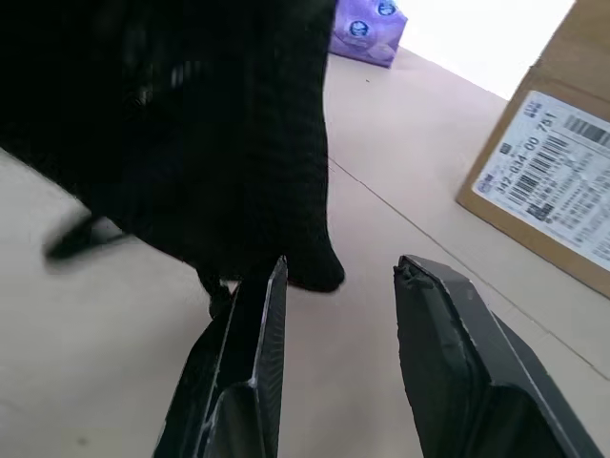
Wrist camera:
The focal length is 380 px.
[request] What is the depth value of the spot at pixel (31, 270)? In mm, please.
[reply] 137 millimetres
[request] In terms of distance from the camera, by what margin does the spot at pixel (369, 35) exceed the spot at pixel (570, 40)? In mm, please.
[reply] 240 millimetres
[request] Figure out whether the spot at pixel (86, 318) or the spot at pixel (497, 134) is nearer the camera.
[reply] The spot at pixel (86, 318)
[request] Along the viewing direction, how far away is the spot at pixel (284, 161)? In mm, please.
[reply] 79 millimetres
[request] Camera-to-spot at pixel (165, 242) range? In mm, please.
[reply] 89 millimetres
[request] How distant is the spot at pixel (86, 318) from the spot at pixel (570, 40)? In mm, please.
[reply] 255 millimetres
